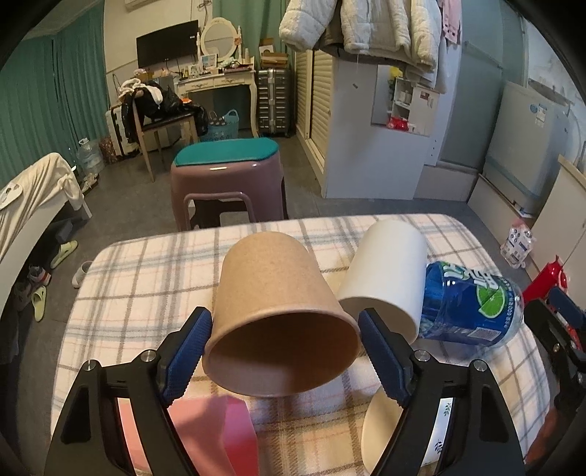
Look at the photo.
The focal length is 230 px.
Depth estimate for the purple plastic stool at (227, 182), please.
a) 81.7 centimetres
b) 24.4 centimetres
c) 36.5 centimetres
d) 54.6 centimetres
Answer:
d) 54.6 centimetres
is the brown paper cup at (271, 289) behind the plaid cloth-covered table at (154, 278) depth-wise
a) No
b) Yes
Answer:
a) No
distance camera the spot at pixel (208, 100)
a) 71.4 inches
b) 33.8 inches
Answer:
a) 71.4 inches
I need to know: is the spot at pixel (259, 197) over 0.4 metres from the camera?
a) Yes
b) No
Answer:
a) Yes
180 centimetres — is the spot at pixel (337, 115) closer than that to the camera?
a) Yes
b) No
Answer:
a) Yes
